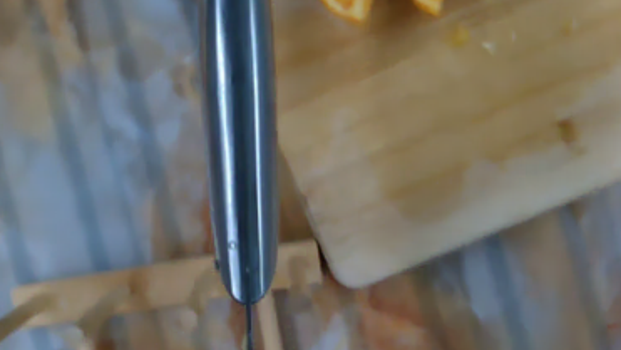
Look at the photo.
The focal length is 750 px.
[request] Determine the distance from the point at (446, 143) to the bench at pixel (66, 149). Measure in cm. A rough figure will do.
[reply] 20
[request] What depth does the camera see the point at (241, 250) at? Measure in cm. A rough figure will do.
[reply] 16
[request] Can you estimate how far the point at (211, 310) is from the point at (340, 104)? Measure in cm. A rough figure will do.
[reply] 13
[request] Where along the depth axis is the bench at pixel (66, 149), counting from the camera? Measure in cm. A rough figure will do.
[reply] 39
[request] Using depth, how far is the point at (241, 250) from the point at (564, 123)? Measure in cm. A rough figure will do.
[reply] 27
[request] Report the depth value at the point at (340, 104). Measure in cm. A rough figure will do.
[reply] 38
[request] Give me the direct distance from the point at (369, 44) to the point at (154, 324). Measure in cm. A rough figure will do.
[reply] 18
